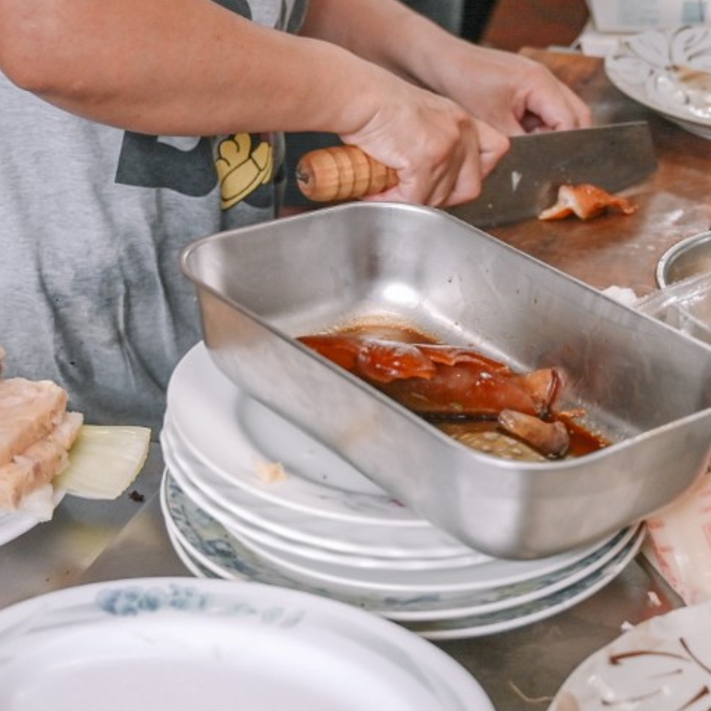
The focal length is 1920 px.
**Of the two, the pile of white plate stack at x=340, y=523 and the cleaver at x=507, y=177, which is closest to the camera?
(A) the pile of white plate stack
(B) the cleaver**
(A) the pile of white plate stack

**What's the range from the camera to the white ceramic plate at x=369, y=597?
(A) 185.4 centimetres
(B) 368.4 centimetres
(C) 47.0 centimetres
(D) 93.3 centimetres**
(D) 93.3 centimetres

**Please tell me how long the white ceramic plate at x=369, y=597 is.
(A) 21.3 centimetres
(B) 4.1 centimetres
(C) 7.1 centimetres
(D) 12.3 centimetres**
(A) 21.3 centimetres

